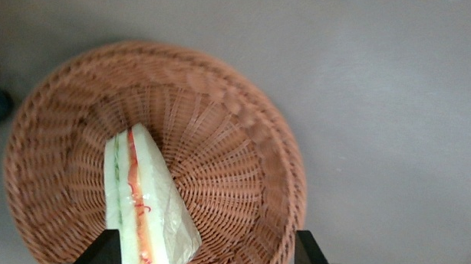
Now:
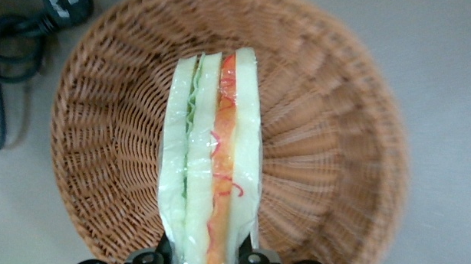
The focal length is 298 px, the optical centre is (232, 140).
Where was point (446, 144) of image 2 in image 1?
[323, 105]
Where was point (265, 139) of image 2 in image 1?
[191, 153]
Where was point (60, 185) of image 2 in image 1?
[38, 257]
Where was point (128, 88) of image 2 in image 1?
[67, 154]
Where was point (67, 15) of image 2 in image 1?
out of view
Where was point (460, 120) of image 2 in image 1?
[324, 84]
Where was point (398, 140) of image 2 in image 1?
[276, 118]
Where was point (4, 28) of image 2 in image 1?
out of view
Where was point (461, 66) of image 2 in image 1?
[307, 47]
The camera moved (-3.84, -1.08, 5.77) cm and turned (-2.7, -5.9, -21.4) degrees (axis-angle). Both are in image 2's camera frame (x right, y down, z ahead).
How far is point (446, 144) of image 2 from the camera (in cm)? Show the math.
Match in image 1: (323, 105)
Lens distortion: small
Corrected for the turn = (323, 105) rotated by (2.7, 5.9, 21.4) degrees = (367, 132)
Parallax in x = 367 − 446 = -79 px
Pixels from centre = 367 − 232 = 135 px
Depth = (focal length × move right − pixels from centre × move ahead) / parallax = (298 × (-3.84) − 135 × 5.77) / (-79) = (-1144.32 − 778.95) / (-79) = -1923.27 / (-79) = 24.3 cm
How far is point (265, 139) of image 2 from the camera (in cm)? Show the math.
Match in image 1: (191, 153)
Lens distortion: small
Corrected for the turn = (191, 153) rotated by (2.7, 5.9, 21.4) degrees = (222, 129)
Parallax in x = 222 − 265 = -43 px
Pixels from centre = 222 − 232 = -10 px
Depth = (focal length × move right − pixels from centre × move ahead) / parallax = (298 × (-3.84) − (-10) × 5.77) / (-43) = (-1144.32 − (-57.7)) / (-43) = -1086.62 / (-43) = 25.3 cm
